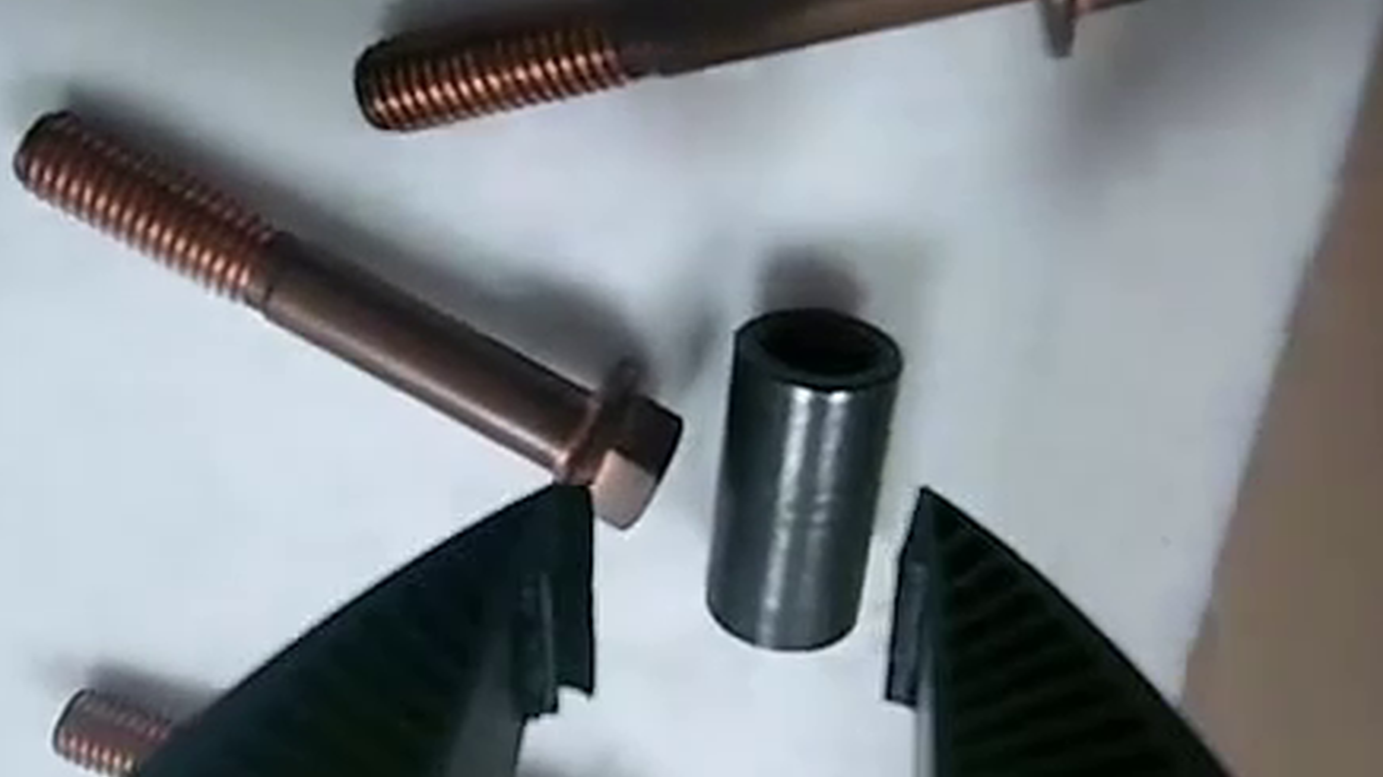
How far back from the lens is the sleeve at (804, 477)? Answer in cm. 14.4 centimetres
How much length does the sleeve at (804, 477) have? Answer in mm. 37 millimetres
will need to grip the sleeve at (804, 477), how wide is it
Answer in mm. 17 millimetres
